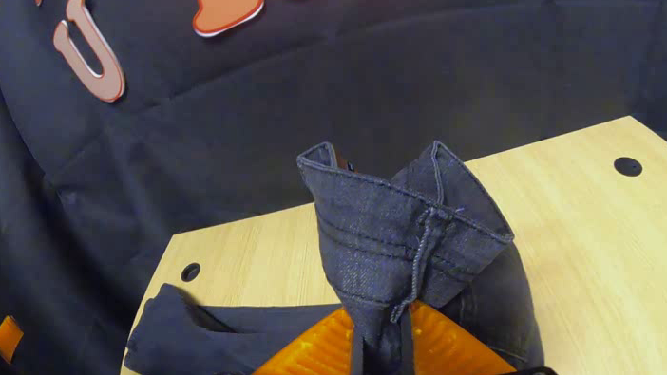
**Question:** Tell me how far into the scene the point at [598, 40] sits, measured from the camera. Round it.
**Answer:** 30 cm

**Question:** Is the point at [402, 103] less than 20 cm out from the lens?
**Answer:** no

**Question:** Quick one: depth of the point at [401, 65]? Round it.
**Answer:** 40 cm

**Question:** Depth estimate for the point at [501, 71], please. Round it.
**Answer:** 38 cm

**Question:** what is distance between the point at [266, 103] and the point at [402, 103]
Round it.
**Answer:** 22 cm

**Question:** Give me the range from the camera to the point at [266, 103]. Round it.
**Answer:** 47 cm

